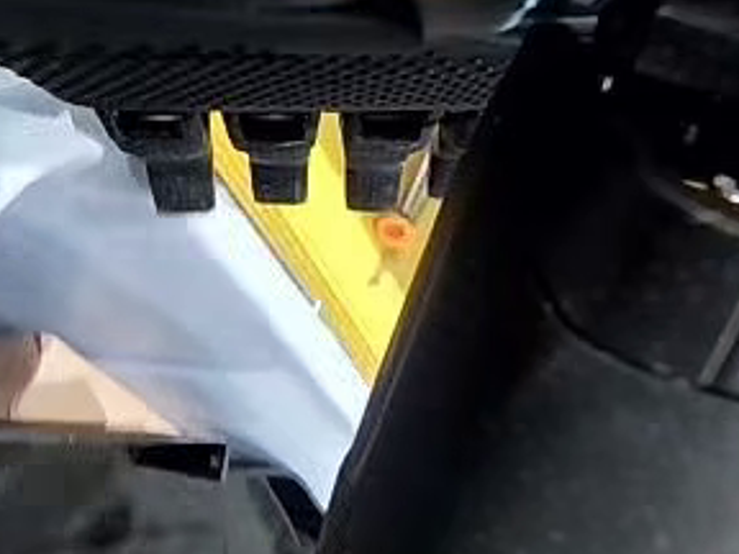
- How far is the point at column 65, row 52 from where the picture was taken? Reply in plain English.
- The estimated depth of the point at column 65, row 52 from the camera is 7.5 cm.
- what is distance of the point at column 85, row 55 to the camera
Reply in plain English.
- Seen from the camera, the point at column 85, row 55 lies at a depth of 7.6 cm.
- For this image, determine the depth of the point at column 247, row 39. Reply in plain English.
- In camera coordinates, the point at column 247, row 39 has a depth of 7.0 cm.
- Check if the point at column 65, row 93 is closer to camera than the point at column 270, row 124. (Y/N)
- Y
- Depth of the point at column 655, row 542 from the viewer? Reply in plain English.
- From where the picture was taken, the point at column 655, row 542 is about 7.5 cm away.
- Find the depth of the point at column 404, row 419. Reply in plain English.
- The point at column 404, row 419 lies at roughly 8.3 cm from the camera.
